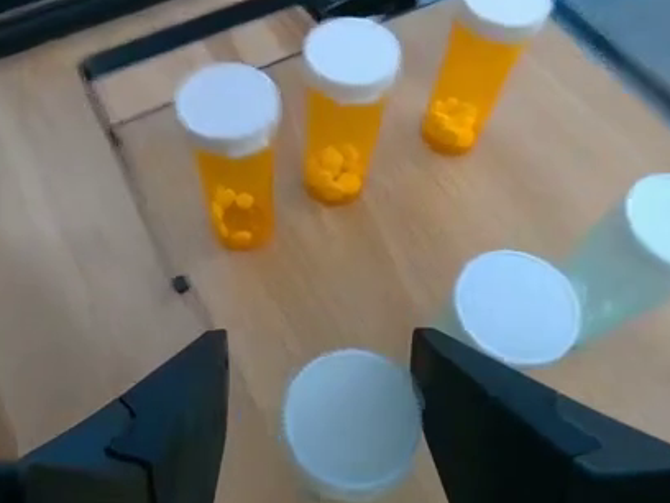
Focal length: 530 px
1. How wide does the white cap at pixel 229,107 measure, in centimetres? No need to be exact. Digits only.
3
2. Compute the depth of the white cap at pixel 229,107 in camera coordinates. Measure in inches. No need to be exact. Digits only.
5
